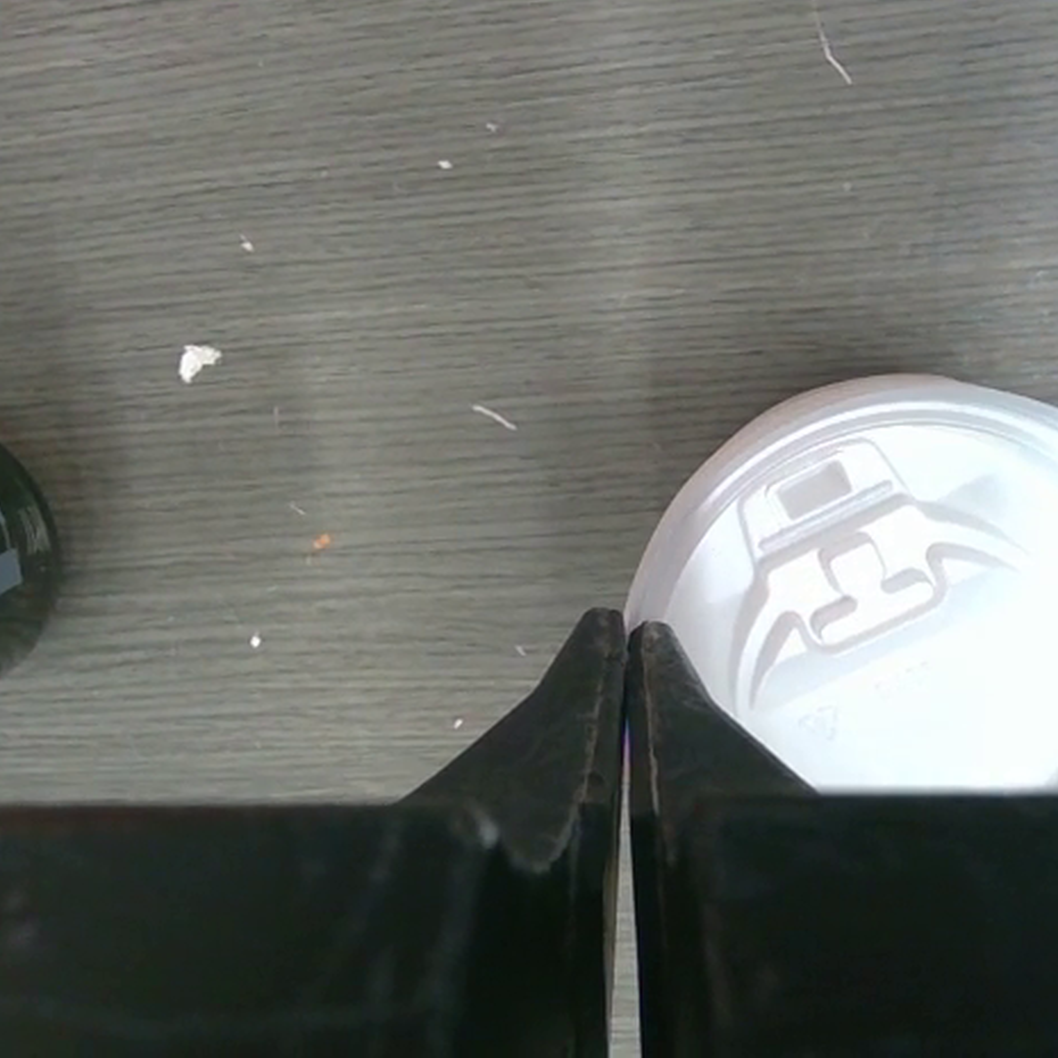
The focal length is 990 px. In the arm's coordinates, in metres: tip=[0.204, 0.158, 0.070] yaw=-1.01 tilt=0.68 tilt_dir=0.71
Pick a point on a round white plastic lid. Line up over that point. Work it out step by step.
Round white plastic lid: at (929, 579)
Going straight down, the gripper lands at: (663, 552)
Error right in the picture: about 0.048 m
Error up in the picture: about 0.005 m, ignoring height (the point only appears below the landing spot because of the viewpoint)
Picture right, in the arm's axes = (cos(yaw), sin(yaw)) = (cos(-1.01), sin(-1.01)) = (0.532, -0.847)
Picture up, in the arm's axes = (-sin(yaw), cos(yaw)) = (0.847, 0.532)
Move = error right * picture right + error up * picture up = 0.048 * (0.532, -0.847) + 0.005 * (0.847, 0.532) = (0.030, -0.038) m
Target = tip + move = (0.204, 0.158) + (0.030, -0.038) = (0.234, 0.120) m
Distance to move = sqrt(0.030^2 + (-0.038)^2) = 0.048 m
Lined up before moving (within 0.02 m)? 0.048 >= 0.02, so no
